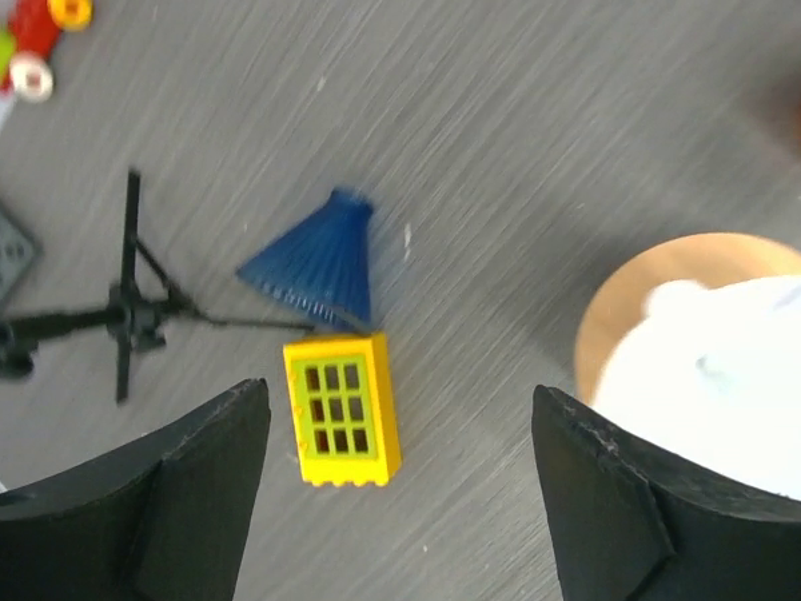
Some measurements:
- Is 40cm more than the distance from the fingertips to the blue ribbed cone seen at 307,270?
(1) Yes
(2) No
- 1
